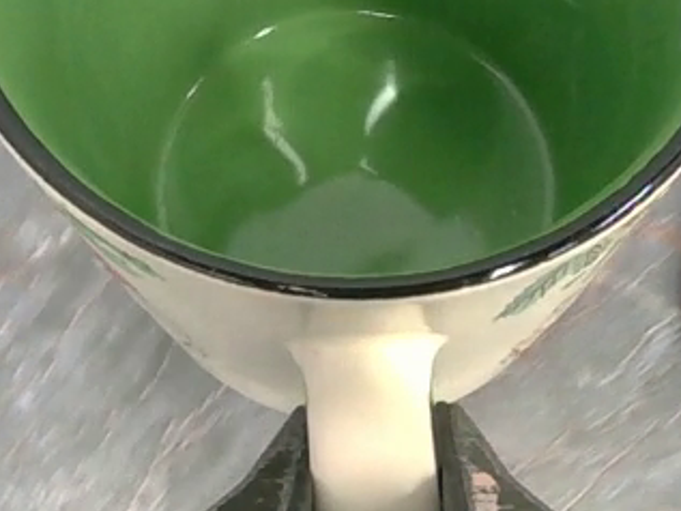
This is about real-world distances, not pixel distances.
Measured point to point, the point at [568, 254] and the point at [467, 217] are 88 mm apart.
The point at [467, 217] lies at roughly 193 mm from the camera.
When the point at [306, 67] and the point at [568, 254] are compared by distance to the camera, the closer is the point at [568, 254].
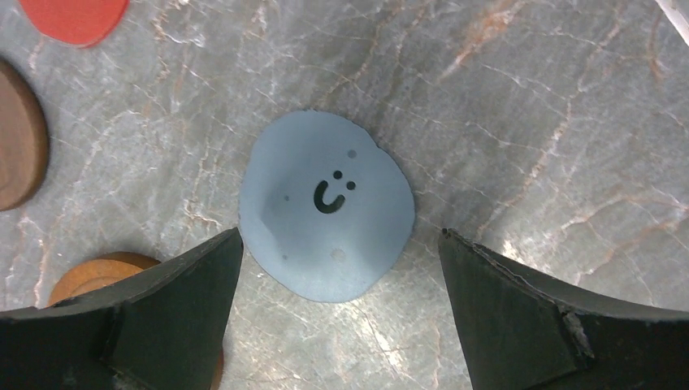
Measured point to point, the point at [572, 232] and the point at [36, 285] are 294 mm apart.
The point at [668, 298] lies at roughly 138 mm from the camera.
When the point at [574, 340] and the point at [616, 75] are compared by distance to the camera, the closer is the point at [574, 340].
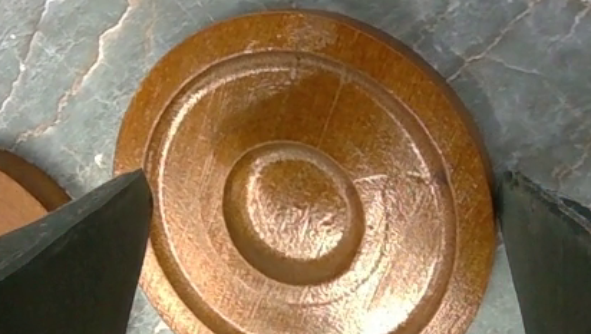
Measured point to point, the point at [492, 89] and the point at [590, 151] are 27 mm apart.
The point at [347, 310] lies at roughly 170 mm from the camera.
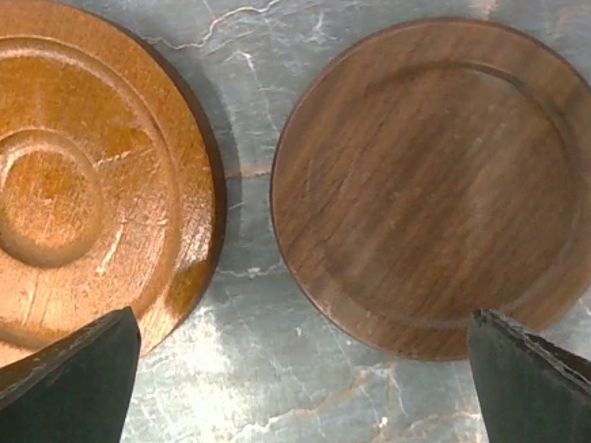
Measured point to point, the point at [246, 358] and the point at [266, 31] are 94 mm apart.
The point at [287, 405] lies at roughly 176 mm from the camera.
